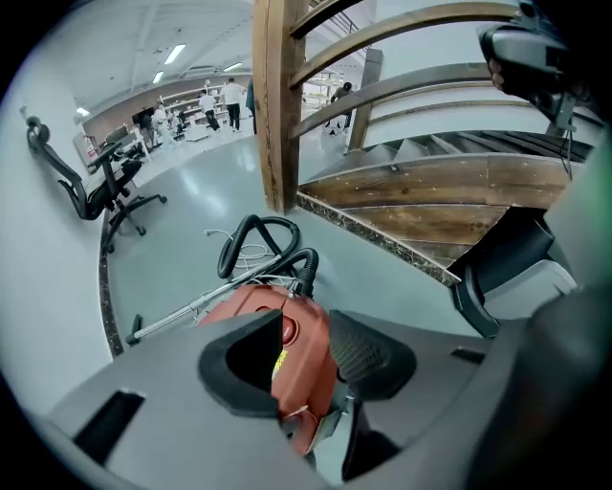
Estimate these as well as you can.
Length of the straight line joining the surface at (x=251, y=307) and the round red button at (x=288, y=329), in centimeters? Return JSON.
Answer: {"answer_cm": 5.9}
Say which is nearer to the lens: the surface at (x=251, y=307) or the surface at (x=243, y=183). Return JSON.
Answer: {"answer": "surface at (x=251, y=307)"}
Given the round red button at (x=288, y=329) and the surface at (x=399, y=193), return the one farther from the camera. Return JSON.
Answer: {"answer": "surface at (x=399, y=193)"}
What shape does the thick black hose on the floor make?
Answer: A curled loop
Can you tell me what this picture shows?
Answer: A fisheye view past a gripper's jaws shows a red vacuum cleaner on a grey-green floor beside a wooden staircase, with people in a bright room behind.
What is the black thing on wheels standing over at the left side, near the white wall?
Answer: It is a swivel office chair.
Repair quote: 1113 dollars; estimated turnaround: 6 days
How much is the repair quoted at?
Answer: 1113 dollars
